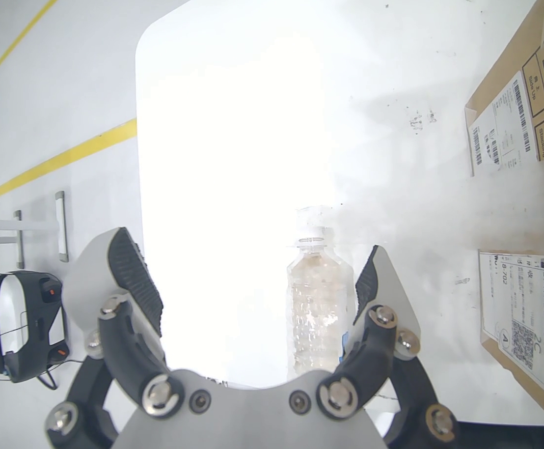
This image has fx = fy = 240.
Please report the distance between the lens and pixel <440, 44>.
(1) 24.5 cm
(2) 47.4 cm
1
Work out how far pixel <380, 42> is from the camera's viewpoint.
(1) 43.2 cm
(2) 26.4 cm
2
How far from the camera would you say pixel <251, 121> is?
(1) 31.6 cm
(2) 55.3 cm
1
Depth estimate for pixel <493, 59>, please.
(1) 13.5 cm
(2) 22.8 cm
2
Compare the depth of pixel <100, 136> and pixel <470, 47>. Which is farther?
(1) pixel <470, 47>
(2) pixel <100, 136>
2
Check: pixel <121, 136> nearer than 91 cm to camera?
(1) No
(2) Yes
1
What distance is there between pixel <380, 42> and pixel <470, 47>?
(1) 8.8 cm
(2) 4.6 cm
1
